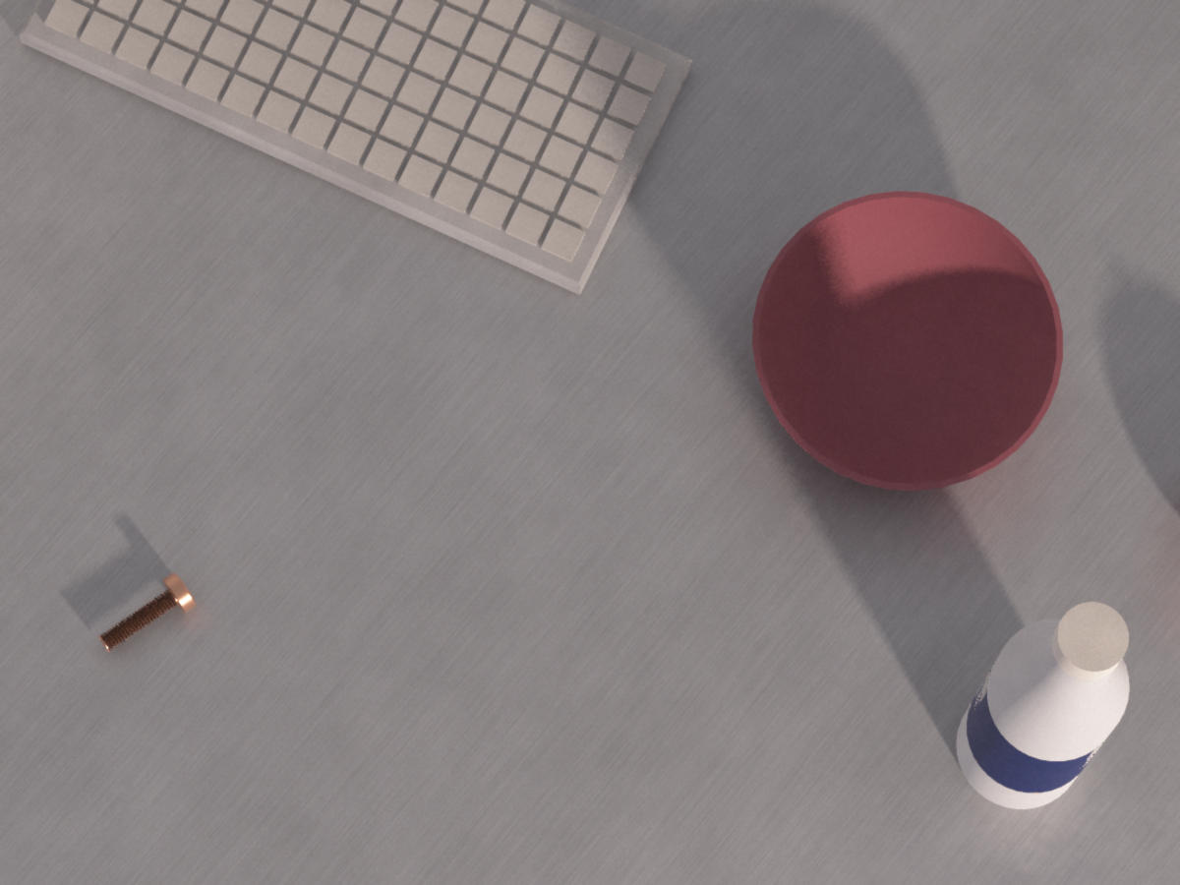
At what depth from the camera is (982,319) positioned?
6.740ft

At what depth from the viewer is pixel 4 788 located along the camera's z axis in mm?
1987

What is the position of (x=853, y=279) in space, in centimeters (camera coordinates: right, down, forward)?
(12.7, -7.8, 205.7)

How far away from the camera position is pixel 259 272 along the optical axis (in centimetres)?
205.9

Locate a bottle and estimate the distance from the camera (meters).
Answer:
(1045, 707), 1.845 meters

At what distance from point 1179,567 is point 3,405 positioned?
56.7 cm

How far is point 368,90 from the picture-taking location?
2.07 metres

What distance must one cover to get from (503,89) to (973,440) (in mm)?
284

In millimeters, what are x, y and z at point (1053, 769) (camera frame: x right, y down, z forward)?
(207, 146, 1909)

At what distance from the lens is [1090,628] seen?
1788 mm

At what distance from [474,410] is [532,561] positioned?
3.13 inches

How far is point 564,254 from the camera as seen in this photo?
2.05 meters

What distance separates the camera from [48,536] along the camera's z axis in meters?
2.02

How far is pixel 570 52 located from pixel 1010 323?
9.88 inches

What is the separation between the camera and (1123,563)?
6.678 ft
